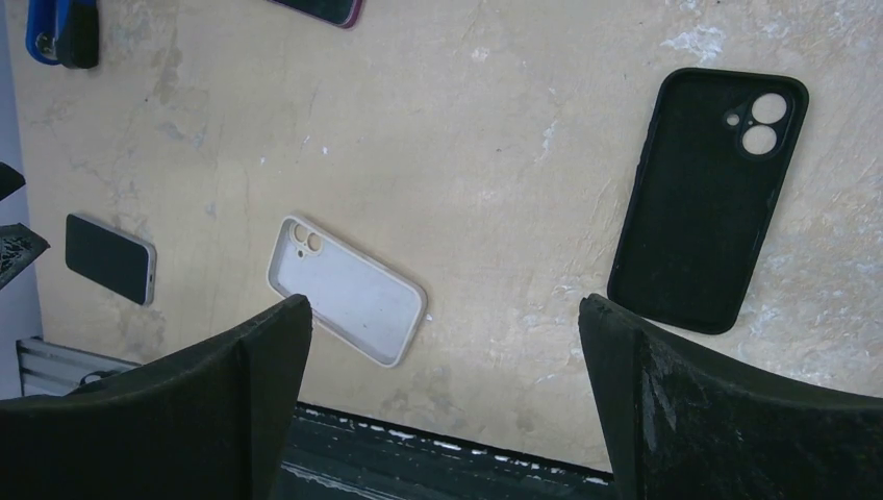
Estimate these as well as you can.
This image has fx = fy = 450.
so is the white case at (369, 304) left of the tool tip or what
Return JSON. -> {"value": true}
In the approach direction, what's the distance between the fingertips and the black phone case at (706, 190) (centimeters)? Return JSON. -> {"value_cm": 11.7}
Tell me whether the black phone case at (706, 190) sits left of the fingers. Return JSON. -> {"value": false}
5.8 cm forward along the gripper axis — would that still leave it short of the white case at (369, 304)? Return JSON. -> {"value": true}
